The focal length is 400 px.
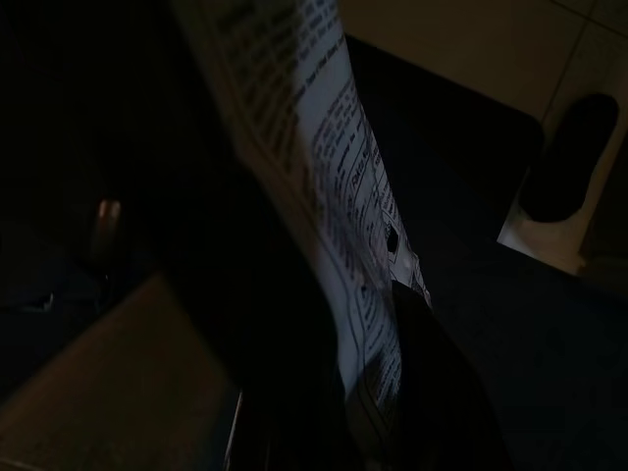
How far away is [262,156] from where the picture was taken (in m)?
0.051

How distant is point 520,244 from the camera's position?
24.23 inches

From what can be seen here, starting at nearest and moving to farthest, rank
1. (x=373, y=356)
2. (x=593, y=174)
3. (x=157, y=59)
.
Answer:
(x=157, y=59)
(x=373, y=356)
(x=593, y=174)

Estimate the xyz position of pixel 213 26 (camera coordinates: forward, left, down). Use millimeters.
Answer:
(44, 11, -23)

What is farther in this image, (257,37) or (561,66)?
(561,66)

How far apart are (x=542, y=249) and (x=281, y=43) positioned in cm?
66.6

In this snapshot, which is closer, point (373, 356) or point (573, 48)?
point (373, 356)

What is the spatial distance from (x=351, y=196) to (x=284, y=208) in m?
0.018

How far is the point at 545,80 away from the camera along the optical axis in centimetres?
60.9

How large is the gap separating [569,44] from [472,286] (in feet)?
1.312

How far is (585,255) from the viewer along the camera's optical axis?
1.957 ft

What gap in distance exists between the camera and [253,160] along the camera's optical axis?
0.162 ft

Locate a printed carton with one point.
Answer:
(323,186)

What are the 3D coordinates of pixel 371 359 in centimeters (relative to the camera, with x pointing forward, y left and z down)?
(6.4, -0.9, 2.1)

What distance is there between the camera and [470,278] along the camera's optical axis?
2.030 feet

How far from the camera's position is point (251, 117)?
50 mm

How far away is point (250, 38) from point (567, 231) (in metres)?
0.689

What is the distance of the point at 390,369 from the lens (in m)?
0.069
